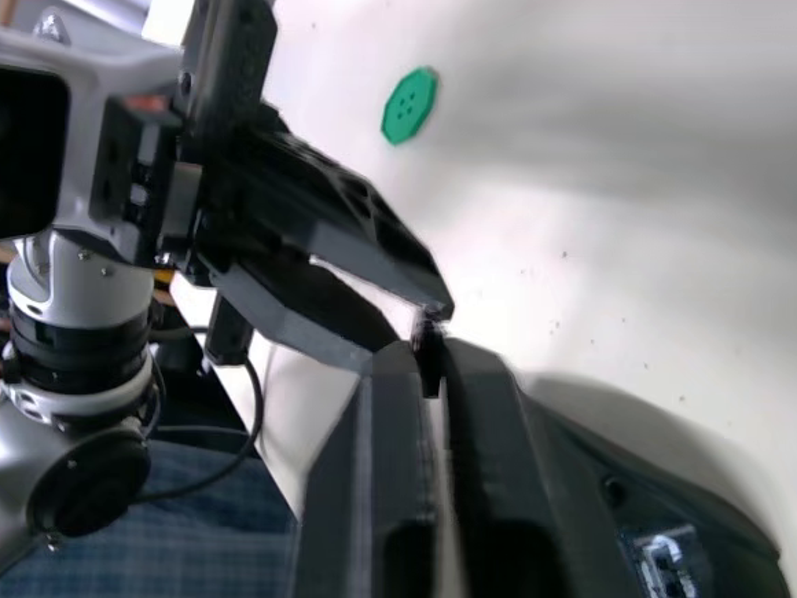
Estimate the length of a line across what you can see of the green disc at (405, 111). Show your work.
True size ~ 4.7 cm
Endpoints: (389, 142), (430, 68)
Size in pixels = sqrt((430 - 389)**2 + (142 - 68)**2) = 85 px
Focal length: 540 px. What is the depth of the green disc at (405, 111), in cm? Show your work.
Distance = focal length * true size / size in pixels = 540 * 4.7 / 85 = 29.9 cm
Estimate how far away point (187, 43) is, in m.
0.128
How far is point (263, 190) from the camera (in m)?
0.127
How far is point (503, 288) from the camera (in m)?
0.229
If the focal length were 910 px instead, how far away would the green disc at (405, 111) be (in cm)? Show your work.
Distance = focal length * true size / size in pixels = 910 * 4.7 / 85 = 50.3 cm
